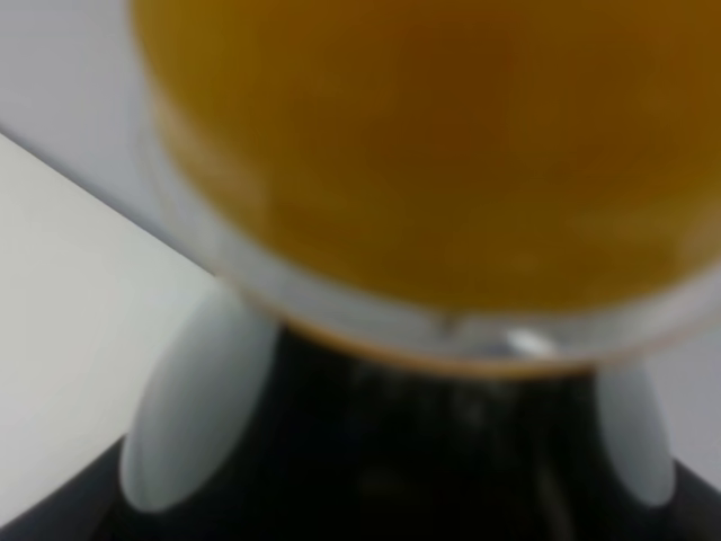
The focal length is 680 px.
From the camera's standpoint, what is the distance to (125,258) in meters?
0.346

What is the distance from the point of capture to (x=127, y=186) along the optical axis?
354 millimetres

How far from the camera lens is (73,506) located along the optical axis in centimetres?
8.9

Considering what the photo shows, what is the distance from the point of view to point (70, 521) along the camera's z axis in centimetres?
9.1

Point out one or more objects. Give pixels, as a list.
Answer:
- blurred yellow cap (428,148)

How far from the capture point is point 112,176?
355 mm

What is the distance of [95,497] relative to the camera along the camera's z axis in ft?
0.329

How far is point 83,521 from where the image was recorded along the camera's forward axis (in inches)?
3.72
